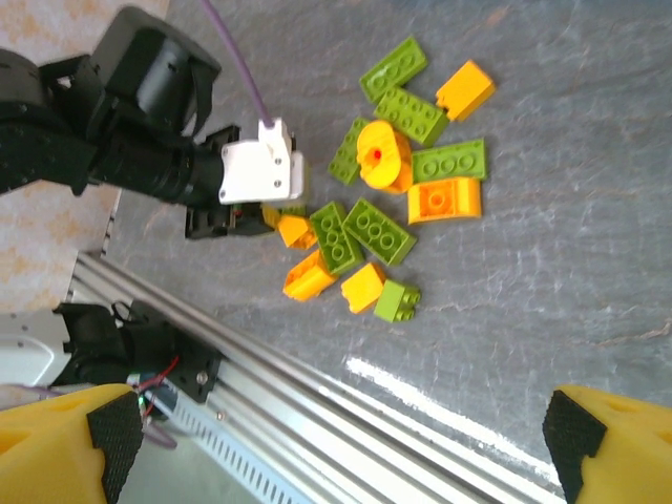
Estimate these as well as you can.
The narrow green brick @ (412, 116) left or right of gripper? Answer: right
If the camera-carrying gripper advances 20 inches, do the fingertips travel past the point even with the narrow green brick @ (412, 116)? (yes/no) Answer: Yes.
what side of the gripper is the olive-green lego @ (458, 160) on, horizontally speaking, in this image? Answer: right
